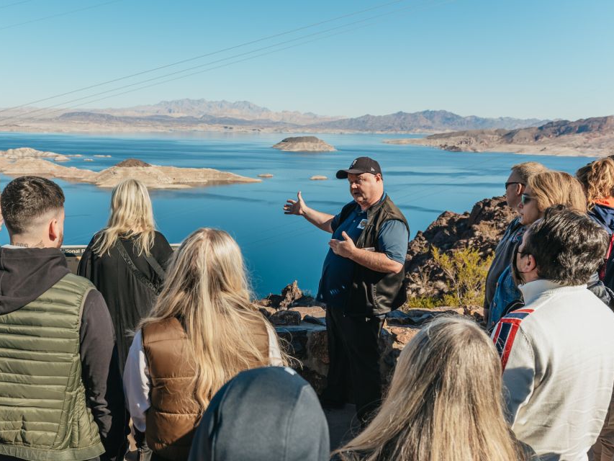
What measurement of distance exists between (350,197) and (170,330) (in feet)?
169

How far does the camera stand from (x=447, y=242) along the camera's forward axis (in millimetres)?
19797

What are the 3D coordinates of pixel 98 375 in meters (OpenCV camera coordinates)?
(-0.75, 0.52, 1.75)

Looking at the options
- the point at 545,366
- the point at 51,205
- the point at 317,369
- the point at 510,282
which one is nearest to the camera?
the point at 545,366

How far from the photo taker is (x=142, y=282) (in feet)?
8.91

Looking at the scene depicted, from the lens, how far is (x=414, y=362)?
1175mm

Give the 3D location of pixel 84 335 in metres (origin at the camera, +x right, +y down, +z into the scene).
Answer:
(-0.77, 0.36, 1.69)

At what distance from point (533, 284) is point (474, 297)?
33.0 feet

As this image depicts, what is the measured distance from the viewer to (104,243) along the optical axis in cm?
266

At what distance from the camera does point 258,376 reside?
84cm

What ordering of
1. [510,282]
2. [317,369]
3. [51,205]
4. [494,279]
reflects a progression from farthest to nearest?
[317,369] > [494,279] > [510,282] > [51,205]

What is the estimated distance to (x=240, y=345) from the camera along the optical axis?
1.64 m

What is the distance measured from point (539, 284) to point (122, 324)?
2134 millimetres

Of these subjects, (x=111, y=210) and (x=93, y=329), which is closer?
(x=93, y=329)

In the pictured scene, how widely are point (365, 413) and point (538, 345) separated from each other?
1.60 m

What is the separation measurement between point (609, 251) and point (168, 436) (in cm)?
264

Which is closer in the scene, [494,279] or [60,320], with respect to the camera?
[60,320]

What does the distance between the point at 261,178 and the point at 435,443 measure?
6871 centimetres

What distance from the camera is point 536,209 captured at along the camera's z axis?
8.32 ft

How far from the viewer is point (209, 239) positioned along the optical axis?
1.71 m

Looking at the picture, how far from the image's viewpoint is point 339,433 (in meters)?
3.01

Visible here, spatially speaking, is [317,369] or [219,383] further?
[317,369]

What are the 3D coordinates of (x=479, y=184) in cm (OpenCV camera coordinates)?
(2321, -616, 6600)
